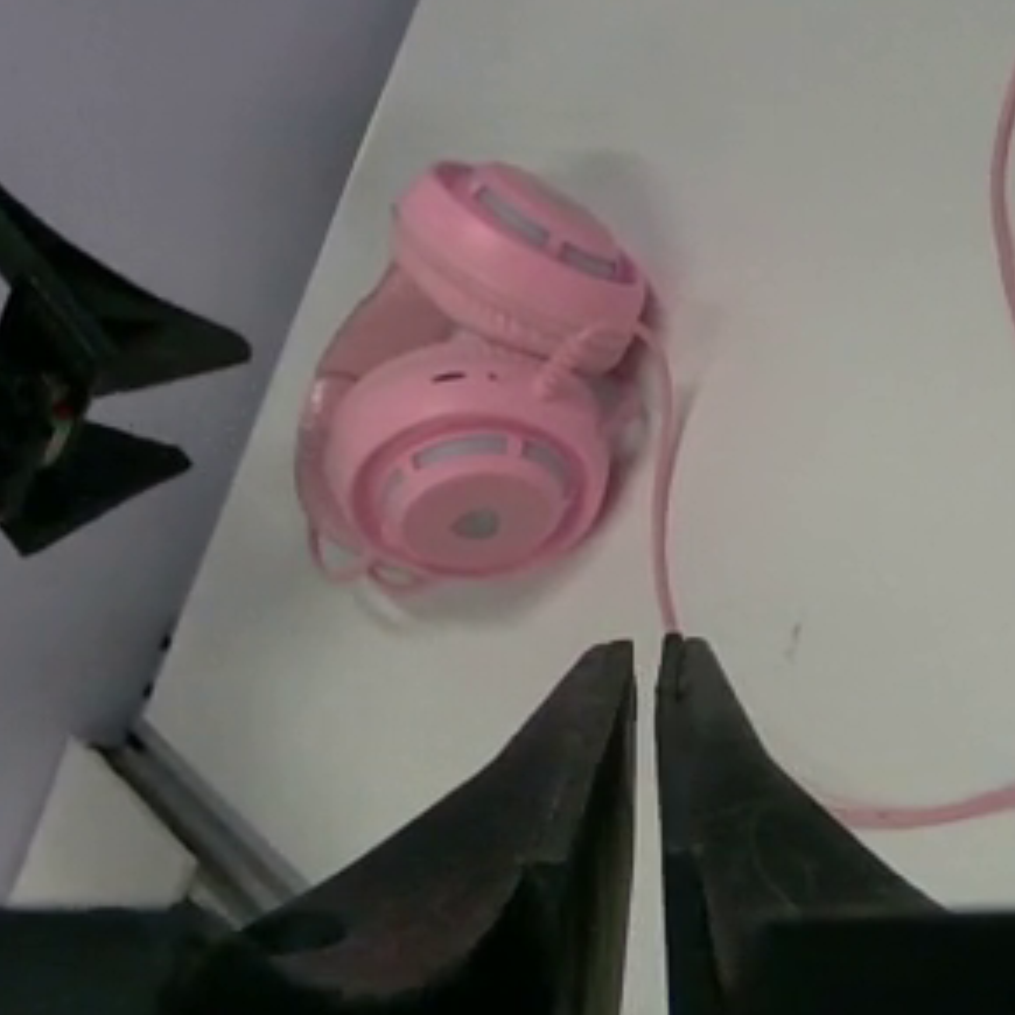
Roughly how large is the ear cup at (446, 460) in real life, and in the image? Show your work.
Real size ≈ 10.2 cm
Opposite edges: (323, 460), (607, 460)
Size in the image = 607 - 323 = 284 px
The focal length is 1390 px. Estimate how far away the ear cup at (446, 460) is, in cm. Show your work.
Distance = focal length · real size / size in the image = 1390 · 10.2 / 284 = 49.9 cm
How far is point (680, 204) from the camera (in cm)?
56.2
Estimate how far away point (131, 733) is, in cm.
79.4
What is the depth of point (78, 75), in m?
0.74
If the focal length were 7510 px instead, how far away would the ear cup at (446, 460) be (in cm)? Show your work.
Distance = focal length · real size / size in the image = 7510 · 10.2 / 284 = 269.7 cm
